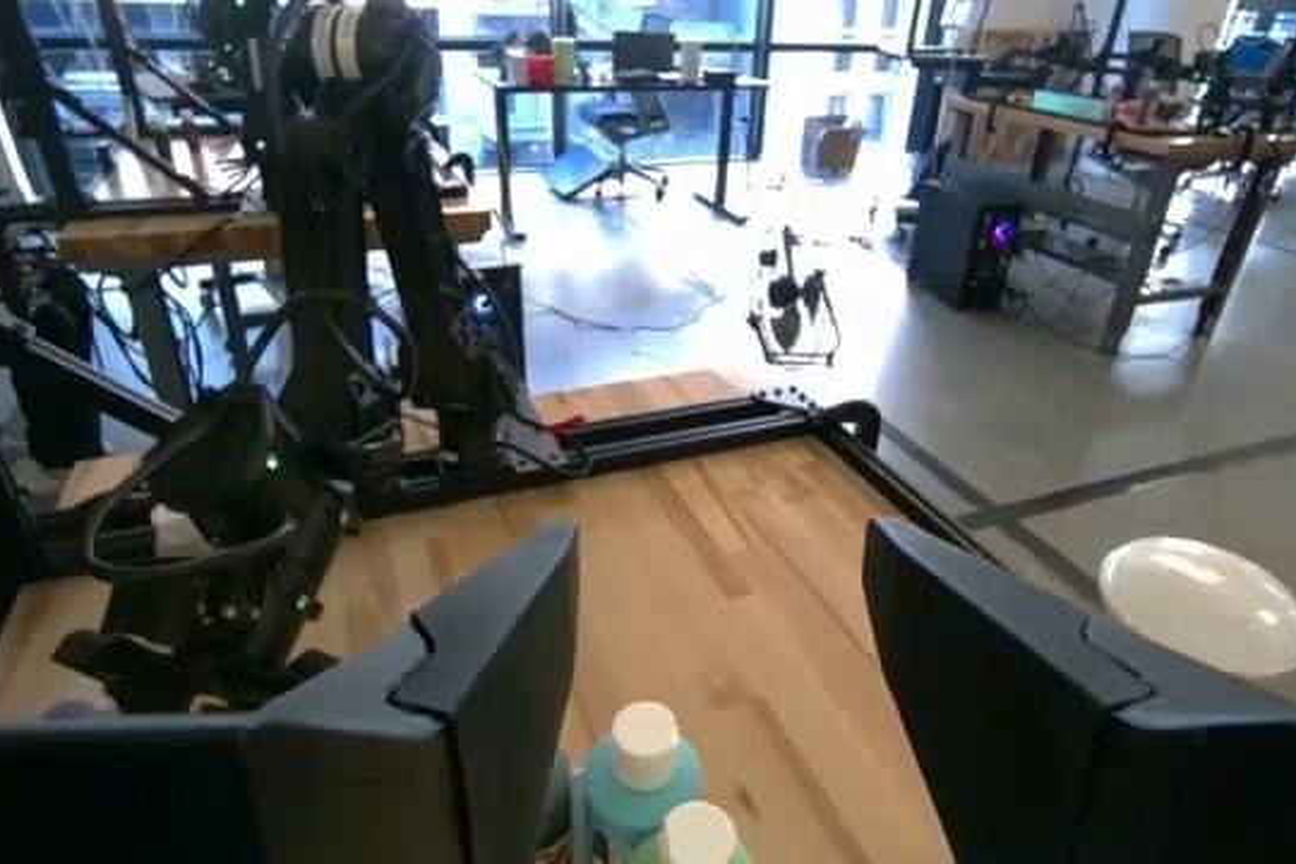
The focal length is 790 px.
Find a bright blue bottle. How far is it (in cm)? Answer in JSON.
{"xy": [646, 766], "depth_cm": 30.8}
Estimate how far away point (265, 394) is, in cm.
44.3
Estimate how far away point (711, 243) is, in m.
4.198
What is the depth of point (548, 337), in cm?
310.2
